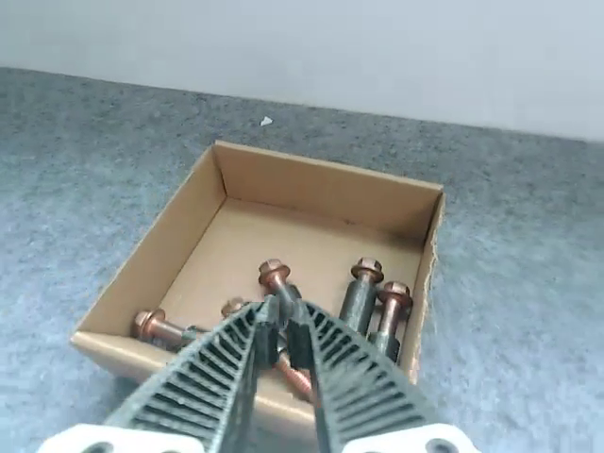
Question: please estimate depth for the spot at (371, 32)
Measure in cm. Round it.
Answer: 33cm

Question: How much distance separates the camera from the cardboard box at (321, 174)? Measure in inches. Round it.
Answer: 11in

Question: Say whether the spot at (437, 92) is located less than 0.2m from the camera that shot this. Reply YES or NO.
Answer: NO

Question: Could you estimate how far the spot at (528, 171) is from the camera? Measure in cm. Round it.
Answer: 33cm

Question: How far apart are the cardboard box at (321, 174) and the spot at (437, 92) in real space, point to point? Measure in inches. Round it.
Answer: 6in

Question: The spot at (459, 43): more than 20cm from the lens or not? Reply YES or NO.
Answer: YES

